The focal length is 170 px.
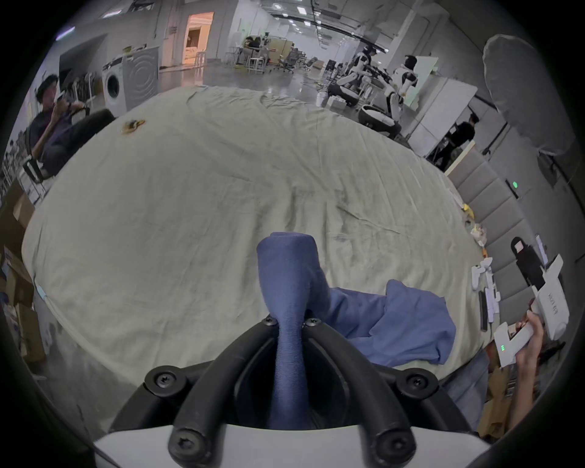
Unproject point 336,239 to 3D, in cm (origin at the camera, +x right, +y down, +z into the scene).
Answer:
(7.9, 0.9, 30.6)

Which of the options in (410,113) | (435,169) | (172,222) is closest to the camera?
(172,222)

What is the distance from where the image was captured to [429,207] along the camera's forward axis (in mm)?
513

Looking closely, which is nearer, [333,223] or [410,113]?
[333,223]

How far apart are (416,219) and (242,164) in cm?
49.9

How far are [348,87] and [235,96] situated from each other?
3.715 metres

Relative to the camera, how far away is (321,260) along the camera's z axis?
275mm

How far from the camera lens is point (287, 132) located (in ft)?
1.571

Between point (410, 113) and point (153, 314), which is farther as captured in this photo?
point (410, 113)

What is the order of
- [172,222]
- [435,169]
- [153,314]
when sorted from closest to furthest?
1. [153,314]
2. [172,222]
3. [435,169]

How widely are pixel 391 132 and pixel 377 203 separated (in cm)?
271.1

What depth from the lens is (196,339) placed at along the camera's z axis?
6.66 inches

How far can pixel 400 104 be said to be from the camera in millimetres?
1886

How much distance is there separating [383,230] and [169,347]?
17.36 inches

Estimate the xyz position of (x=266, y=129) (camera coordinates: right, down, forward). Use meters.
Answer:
(-0.079, -0.314, 0.456)

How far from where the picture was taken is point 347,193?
15.26 inches

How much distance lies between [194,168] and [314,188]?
26.0 cm

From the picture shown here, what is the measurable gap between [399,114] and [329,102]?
1.276 m

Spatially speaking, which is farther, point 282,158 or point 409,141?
point 409,141

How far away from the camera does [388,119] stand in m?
2.063

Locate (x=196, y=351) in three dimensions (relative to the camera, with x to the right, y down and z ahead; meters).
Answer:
(-0.119, 0.144, 0.161)

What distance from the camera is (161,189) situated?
26.2cm

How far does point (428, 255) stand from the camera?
14.66 inches
